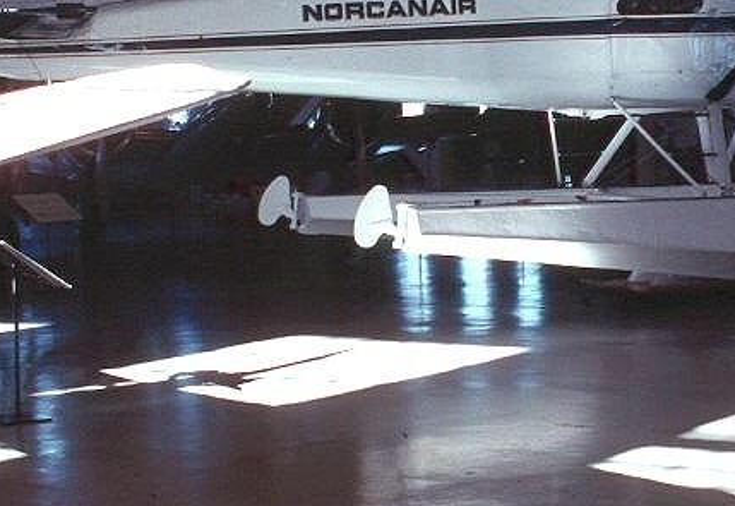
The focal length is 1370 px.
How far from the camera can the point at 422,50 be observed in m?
11.0

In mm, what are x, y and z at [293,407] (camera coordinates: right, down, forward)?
(-428, 903, 8129)

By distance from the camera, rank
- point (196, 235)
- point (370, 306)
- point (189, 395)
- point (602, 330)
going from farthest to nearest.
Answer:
1. point (196, 235)
2. point (370, 306)
3. point (602, 330)
4. point (189, 395)

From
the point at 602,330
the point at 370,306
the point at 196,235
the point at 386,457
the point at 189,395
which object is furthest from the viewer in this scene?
the point at 196,235

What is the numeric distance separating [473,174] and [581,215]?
1278 cm

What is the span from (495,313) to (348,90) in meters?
2.47

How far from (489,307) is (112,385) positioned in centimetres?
446

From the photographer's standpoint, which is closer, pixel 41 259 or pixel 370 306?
pixel 370 306

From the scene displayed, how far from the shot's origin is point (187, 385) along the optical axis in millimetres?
8977

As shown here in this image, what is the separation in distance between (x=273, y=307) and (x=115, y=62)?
9.68 feet

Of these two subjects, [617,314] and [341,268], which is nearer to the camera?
[617,314]

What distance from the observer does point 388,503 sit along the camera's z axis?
19.5ft

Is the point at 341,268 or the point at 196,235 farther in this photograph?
the point at 196,235

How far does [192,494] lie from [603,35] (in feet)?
20.6

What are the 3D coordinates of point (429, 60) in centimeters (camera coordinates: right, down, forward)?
(50, -157, 1108)

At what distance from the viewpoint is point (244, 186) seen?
907 inches

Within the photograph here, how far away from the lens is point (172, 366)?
9749 mm

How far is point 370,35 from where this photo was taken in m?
10.9

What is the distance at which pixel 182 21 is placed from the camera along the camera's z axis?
35.8 ft

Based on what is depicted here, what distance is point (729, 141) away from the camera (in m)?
11.8

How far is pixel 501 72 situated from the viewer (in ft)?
36.6

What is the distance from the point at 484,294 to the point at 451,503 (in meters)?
7.94

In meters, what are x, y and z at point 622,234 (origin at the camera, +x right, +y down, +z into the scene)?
(1.89, -0.14, 10.01)
